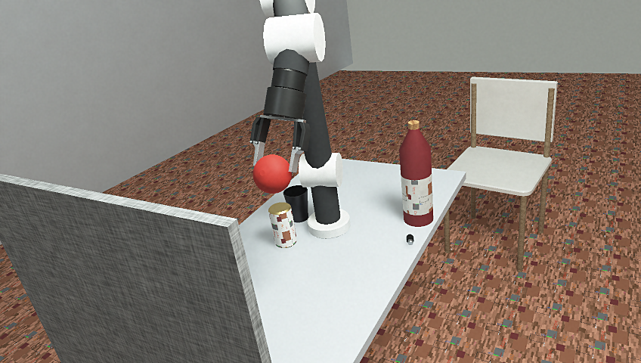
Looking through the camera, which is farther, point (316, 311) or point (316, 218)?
point (316, 218)

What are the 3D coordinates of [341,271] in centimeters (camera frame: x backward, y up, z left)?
(-134.6, -23.9, -5.5)

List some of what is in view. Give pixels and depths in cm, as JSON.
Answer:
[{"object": "bottle", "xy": [416, 178], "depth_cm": 141.3}, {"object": "can", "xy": [283, 224], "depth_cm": 143.9}, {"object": "cup", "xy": [297, 202], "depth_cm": 155.3}]

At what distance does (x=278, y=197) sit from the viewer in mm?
1764

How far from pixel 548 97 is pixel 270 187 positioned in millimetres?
1884

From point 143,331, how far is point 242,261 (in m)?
0.326

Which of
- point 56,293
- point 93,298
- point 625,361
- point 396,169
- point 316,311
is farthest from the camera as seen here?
point 625,361

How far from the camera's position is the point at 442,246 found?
2789 mm

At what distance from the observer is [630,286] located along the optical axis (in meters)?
2.324

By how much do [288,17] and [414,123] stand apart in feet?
1.623

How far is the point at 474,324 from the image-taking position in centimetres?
224.3

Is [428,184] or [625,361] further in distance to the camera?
[625,361]

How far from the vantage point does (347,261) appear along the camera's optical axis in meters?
1.382

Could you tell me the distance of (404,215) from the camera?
59.15 inches

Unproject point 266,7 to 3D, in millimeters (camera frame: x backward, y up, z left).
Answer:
(-1162, 399, 124)

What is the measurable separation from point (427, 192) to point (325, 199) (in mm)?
292

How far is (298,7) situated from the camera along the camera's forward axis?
1.087 m

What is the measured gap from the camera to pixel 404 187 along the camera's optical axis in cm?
145.3
